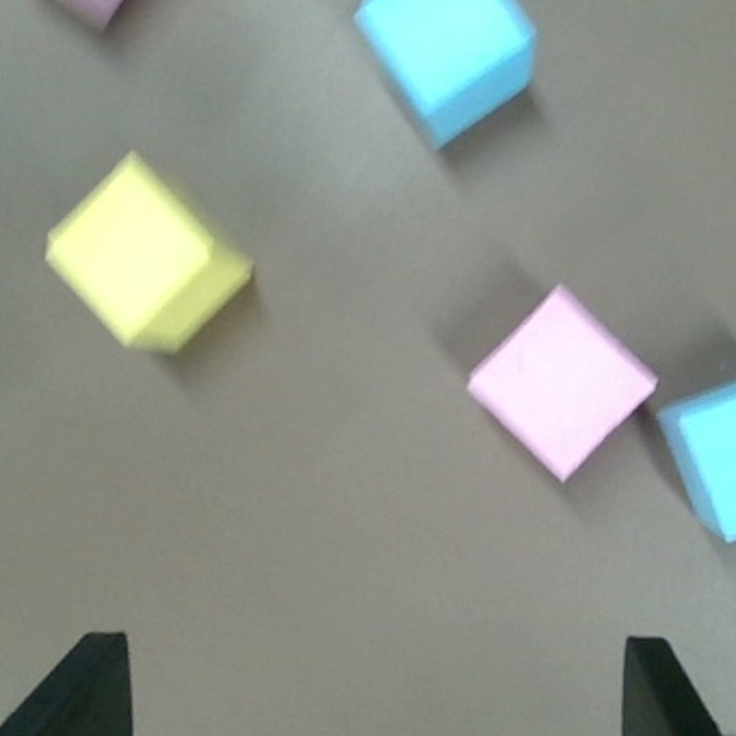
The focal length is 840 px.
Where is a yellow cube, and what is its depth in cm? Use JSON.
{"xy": [146, 260], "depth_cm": 39.8}
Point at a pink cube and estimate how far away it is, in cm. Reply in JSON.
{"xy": [559, 379], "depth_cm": 38.0}
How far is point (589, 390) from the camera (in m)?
0.379
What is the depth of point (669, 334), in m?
0.433
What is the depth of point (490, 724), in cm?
44.0
